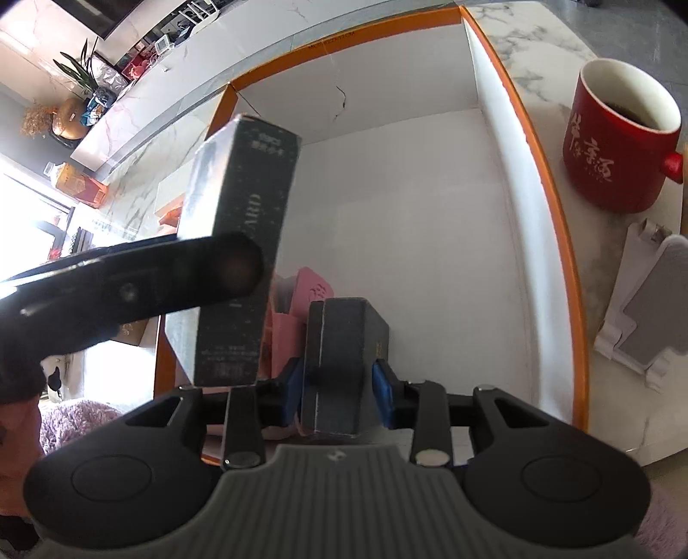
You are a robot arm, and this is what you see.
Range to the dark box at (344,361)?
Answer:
13.4cm
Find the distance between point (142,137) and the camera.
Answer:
169.0cm
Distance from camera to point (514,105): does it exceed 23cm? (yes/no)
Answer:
no
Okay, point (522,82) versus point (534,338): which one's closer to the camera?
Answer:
point (534,338)
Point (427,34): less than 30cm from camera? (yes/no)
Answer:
yes
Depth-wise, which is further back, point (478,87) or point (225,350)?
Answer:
point (478,87)
